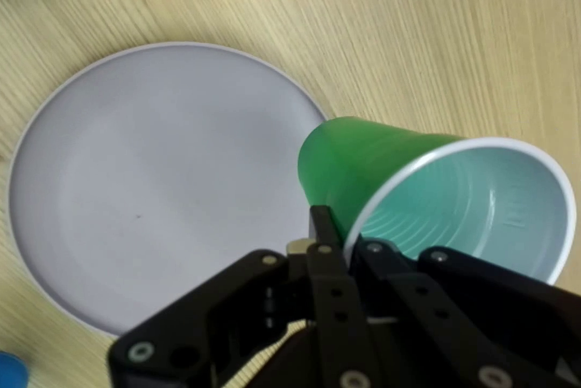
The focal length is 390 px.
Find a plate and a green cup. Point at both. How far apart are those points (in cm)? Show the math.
Plate: at (154, 187), depth ≈ 31.2 cm
Green cup: at (422, 190), depth ≈ 20.6 cm
Offset in the image plane ≈ 16.7 cm
Depth offset = 31.2 − 20.6 = 10.6 cm
Straight-line distance = √(offset in the image plane² + depth offset²) = √(16.7² + 10.6²) = 19.8 cm
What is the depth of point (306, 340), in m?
0.09
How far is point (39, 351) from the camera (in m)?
0.35
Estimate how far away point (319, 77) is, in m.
0.31
